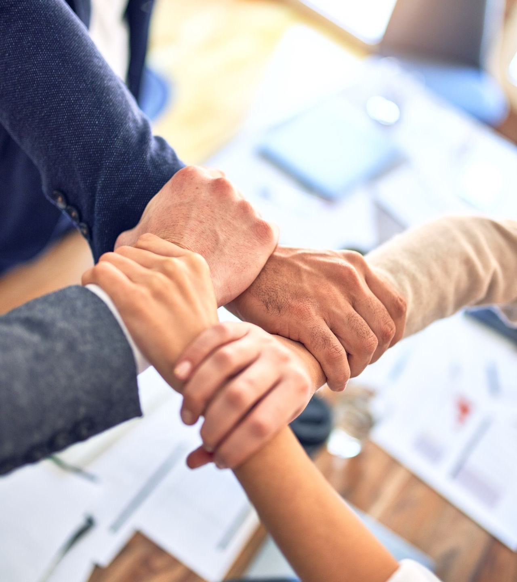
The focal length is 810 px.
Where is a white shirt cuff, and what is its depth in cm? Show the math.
Pixel: (116, 315)
Opposite edges: (96, 285), (146, 368)
Span in pixels = sqrt((146 - 96)^2 + (368 - 285)^2) = 97 px
Real span ≈ 7.0 cm
Distance = focal length * real span / span in pixels = 810 * 7.0 / 97 = 58.5 cm
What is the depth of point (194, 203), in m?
0.702
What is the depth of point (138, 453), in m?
0.804
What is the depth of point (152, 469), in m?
0.795
